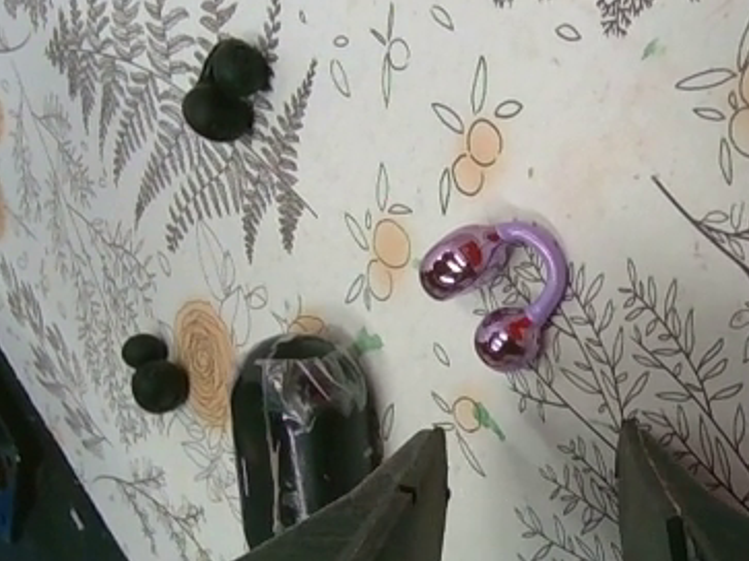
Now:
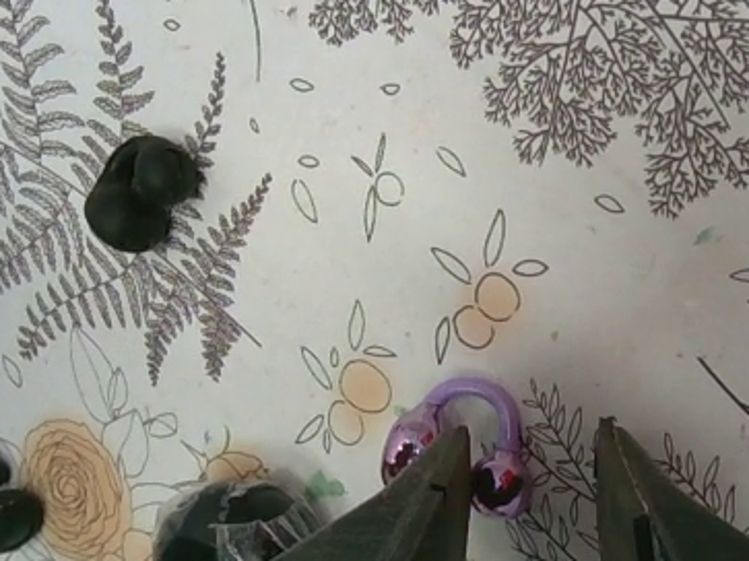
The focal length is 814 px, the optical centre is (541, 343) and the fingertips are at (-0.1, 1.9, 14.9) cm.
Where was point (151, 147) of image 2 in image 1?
[226, 46]
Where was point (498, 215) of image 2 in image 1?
[480, 62]
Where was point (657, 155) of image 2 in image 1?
out of view
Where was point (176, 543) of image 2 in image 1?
[239, 382]
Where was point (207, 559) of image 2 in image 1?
[257, 394]
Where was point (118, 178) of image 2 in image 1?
[208, 78]
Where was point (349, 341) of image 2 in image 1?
[378, 203]
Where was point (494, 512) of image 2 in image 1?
[497, 363]
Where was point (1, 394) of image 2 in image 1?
[158, 284]
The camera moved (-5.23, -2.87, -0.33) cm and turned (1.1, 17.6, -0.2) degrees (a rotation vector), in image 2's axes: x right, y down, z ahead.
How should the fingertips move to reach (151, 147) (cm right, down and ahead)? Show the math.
Same point in image 1: (226, 46)
Lens distortion: small
Corrected for the turn = (226, 46) rotated by (-1.1, -17.6, 0.2) degrees = (-107, 6)
Shift in x = -107 − 151 = -258 px
Pixels from centre = -107 − 541 = -648 px
Depth = (focal length × move right − pixels from centre × move ahead) / shift = (814 × (-5.23) − (-648) × (-0.33)) / (-258) = (-4257.22 − 213.84) / (-258) = -4471.06 / (-258) = 17.3 cm
Right of the camera = (x − centre x) × depth / focal length = (151 − 541) × 17.3 / 814 = -8.3 cm
Down from the camera = (y − centre y) × depth / focal length = (147 − 343) × 17.3 / 814 = -4.2 cm
Offset = (right, down, depth) − fingertips = (-8.3, -4.2, 17.3) − (-0.1, 1.9, 14.9) = (-8.2, -6.1, 2.4) cm
Between the fingers? no
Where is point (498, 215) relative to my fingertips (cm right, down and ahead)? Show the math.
Same point in image 1: (480, 62)
Lens distortion: small
Corrected for the turn = (480, 62) rotated by (-1.1, -17.6, 0.2) degrees = (216, 59)
Shift in x = 216 − 498 = -282 px
Pixels from centre = 216 − 541 = -325 px
Depth = (focal length × move right − pixels from centre × move ahead) / shift = (814 × (-5.23) − (-325) × (-0.33)) / (-282) = (-4257.22 − 107.25) / (-282) = -4364.47 / (-282) = 15.5 cm
Right of the camera = (x − centre x) × depth / focal length = (498 − 541) × 15.5 / 814 = -0.8 cm
Down from the camera = (y − centre y) × depth / focal length = (215 − 343) × 15.5 / 814 = -2.4 cm
Offset = (right, down, depth) − fingertips = (-0.8, -2.4, 15.5) − (-0.1, 1.9, 14.9) = (-0.7, -4.3, 0.6) cm
Between the fingers? no
